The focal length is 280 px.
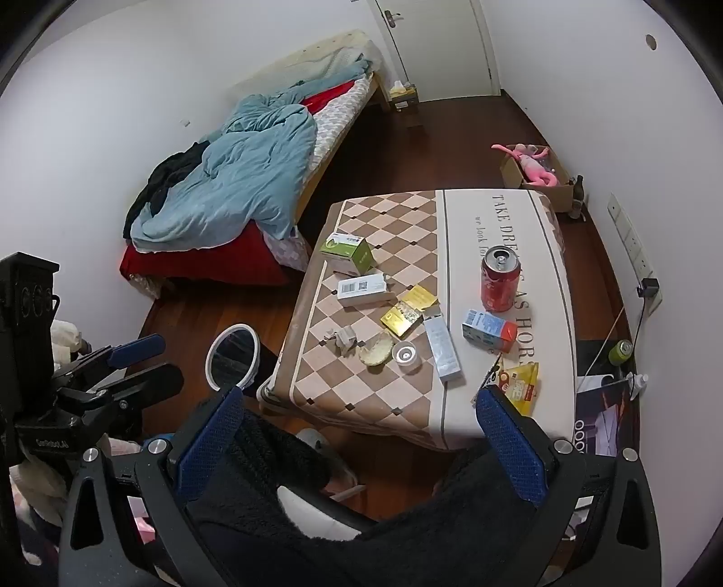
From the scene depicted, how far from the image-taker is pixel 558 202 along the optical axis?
900 millimetres

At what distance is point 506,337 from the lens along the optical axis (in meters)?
0.379

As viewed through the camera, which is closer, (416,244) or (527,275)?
(527,275)

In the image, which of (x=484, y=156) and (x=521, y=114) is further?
(x=521, y=114)

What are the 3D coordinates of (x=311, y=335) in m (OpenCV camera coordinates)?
(-0.101, 0.060, 0.572)

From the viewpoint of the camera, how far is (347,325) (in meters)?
0.555

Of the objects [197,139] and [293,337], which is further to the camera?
[197,139]

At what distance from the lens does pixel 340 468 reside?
2.450 feet

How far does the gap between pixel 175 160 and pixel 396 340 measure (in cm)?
218.6

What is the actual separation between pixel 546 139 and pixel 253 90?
2676 millimetres

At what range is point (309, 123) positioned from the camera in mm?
1115

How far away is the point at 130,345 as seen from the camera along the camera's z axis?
174 mm

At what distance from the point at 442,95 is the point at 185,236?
99.11 inches

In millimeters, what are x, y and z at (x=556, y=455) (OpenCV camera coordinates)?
(64, 49, 64)

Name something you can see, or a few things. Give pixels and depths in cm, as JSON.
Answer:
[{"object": "snack bag", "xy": [520, 384], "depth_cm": 34.5}]

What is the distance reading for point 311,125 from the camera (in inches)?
44.46

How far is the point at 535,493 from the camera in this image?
0.199 ft

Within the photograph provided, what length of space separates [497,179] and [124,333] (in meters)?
2.593
